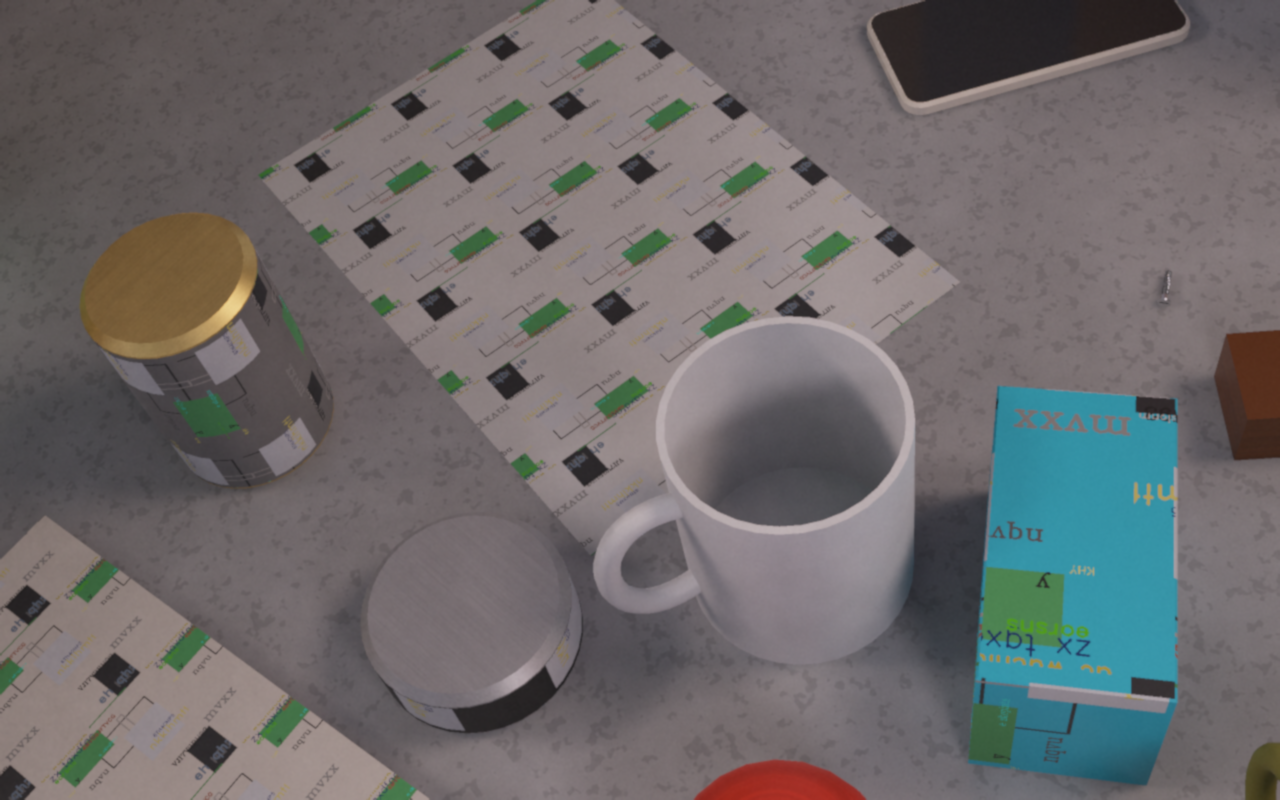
Measured from the camera, the mug at (782, 463) is 0.649 metres away.
The camera is separated from the can at (472, 622) by 0.599 metres.
The range from the camera to the box at (1078, 586) is 0.523 metres.
